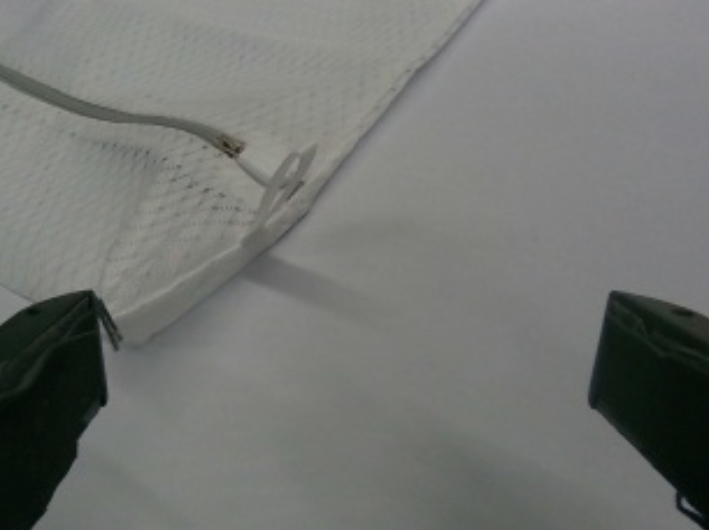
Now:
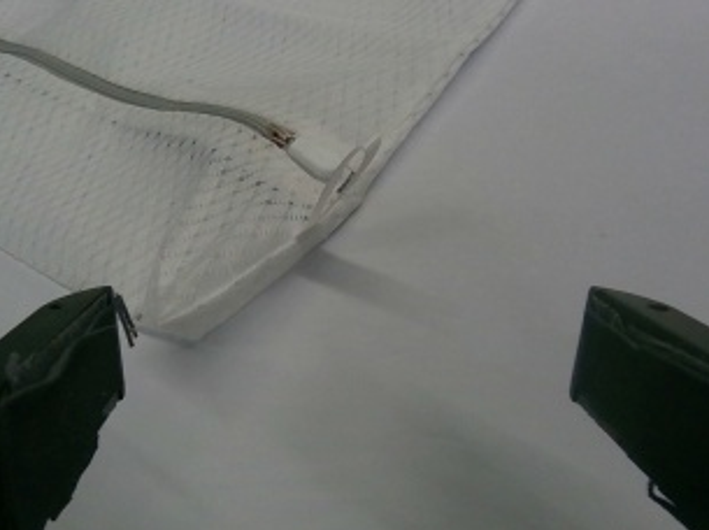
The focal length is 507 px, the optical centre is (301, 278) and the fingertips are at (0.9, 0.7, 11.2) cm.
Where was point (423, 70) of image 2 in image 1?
[371, 85]
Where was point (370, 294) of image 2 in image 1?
[320, 297]
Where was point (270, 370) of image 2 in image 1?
[222, 372]
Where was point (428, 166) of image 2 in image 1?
[374, 174]
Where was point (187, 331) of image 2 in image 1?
[130, 332]
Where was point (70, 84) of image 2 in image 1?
[31, 98]
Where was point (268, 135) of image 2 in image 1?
[218, 145]
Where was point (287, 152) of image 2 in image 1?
[236, 161]
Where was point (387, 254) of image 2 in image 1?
[333, 258]
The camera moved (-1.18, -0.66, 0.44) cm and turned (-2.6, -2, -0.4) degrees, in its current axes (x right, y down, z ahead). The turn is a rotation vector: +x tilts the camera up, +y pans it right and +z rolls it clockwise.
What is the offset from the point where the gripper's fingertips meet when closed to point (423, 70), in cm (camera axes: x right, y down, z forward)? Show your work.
Match in image 1: (371, 85)
Lens distortion: small
Without the rotation = (371, 85) rotated by (2.6, 2, 0.4) degrees = (392, 58)
Shift in x = 392 - 423 = -31 px
Pixels from centre = 392 - 301 = 91 px
Depth = (focal length * move right - pixels from centre * move ahead) / shift = (507 * (-1.18) - 91 * 0.44) / (-31) = (-598.26 - 40.04) / (-31) = -638.3 / (-31) = 20.6 cm
Right of the camera = (x - centre x) * depth / focal length = (423 - 301) * 20.6 / 507 = 5.0 cm
Down from the camera = (y - centre y) * depth / focal length = (70 - 278) * 20.6 / 507 = -8.5 cm
Offset = (right, down, depth) - fingertips = (5.0, -8.5, 20.6) - (0.9, 0.7, 11.2) = (4.1, -9.2, 9.4) cm
Between the fingers? no
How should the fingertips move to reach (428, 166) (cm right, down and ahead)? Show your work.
Match in image 1: (374, 174)
Lens distortion: small
Without the rotation = (374, 174) rotated by (2.6, 2, 0.4) degrees = (394, 150)
Shift in x = 394 - 428 = -34 px
Pixels from centre = 394 - 301 = 93 px
Depth = (focal length * move right - pixels from centre * move ahead) / shift = (507 * (-1.18) - 93 * 0.44) / (-34) = (-598.26 - 40.92) / (-34) = -639.18 / (-34) = 18.8 cm
Right of the camera = (x - centre x) * depth / focal length = (428 - 301) * 18.8 / 507 = 4.7 cm
Down from the camera = (y - centre y) * depth / focal length = (166 - 278) * 18.8 / 507 = -4.2 cm
Offset = (right, down, depth) - fingertips = (4.7, -4.2, 18.8) - (0.9, 0.7, 11.2) = (3.8, -4.9, 7.6) cm
Between the fingers? no
